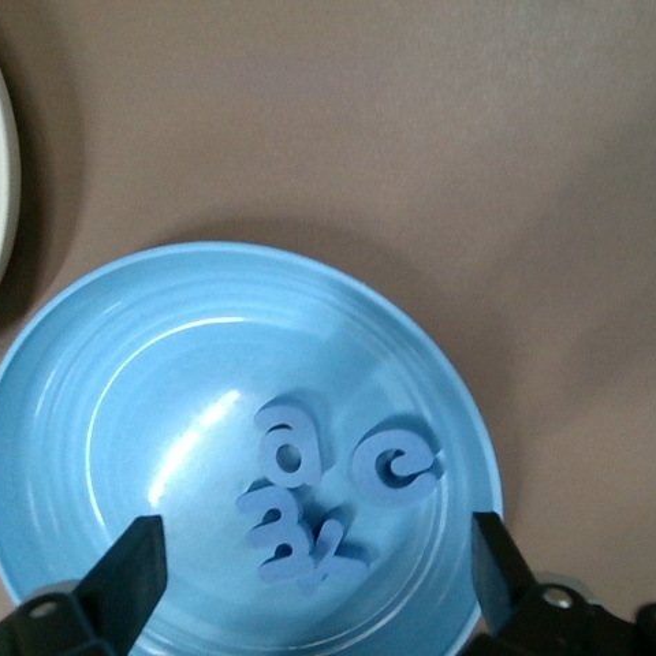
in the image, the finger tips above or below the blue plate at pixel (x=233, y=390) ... Below.
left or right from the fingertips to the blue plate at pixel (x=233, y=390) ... Left.
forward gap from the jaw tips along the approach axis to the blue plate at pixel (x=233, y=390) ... 5.0 centimetres.
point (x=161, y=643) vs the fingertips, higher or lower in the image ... Lower.
